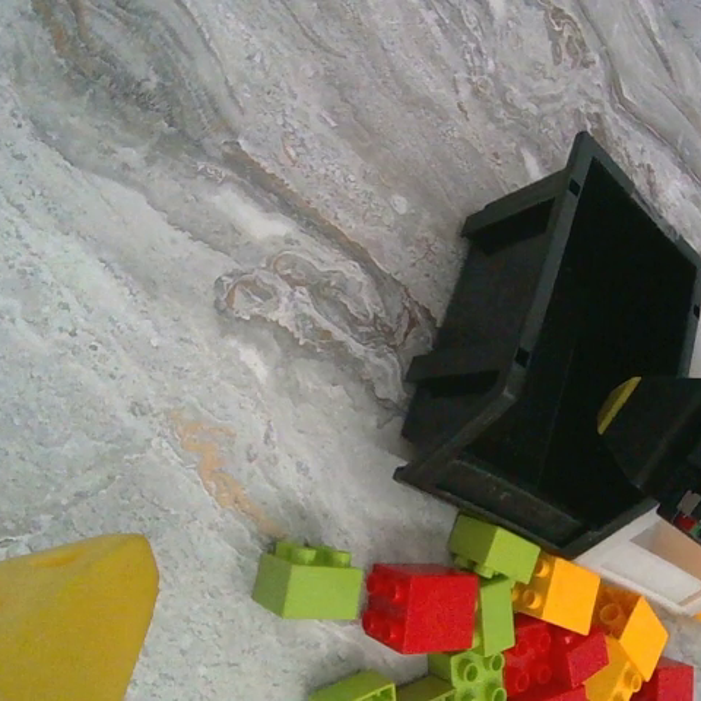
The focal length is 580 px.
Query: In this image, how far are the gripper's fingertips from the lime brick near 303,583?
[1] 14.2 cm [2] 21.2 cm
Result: [1] 14.2 cm
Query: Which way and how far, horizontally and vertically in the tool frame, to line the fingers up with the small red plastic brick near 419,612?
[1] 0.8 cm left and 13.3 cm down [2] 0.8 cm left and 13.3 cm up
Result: [1] 0.8 cm left and 13.3 cm down
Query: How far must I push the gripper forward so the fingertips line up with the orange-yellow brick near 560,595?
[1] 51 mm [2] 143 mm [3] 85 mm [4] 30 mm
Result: [2] 143 mm
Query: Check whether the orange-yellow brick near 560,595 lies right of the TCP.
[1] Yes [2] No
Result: [1] Yes
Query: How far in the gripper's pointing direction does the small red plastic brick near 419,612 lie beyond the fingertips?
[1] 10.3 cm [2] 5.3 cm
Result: [1] 10.3 cm
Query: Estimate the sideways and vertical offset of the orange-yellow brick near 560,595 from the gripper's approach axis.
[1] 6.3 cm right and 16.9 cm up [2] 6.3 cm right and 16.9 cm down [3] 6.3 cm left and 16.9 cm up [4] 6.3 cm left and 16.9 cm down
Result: [2] 6.3 cm right and 16.9 cm down
